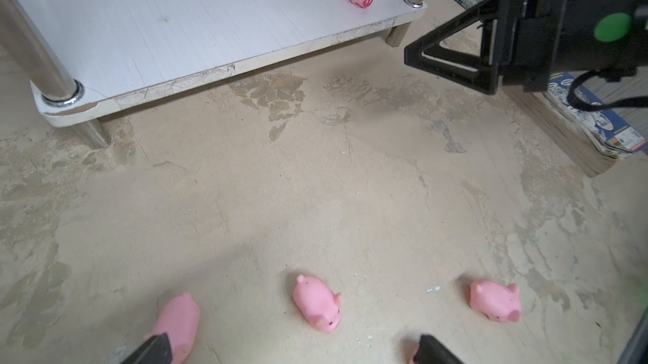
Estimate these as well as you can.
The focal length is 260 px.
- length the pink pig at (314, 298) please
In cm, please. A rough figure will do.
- roughly 4 cm
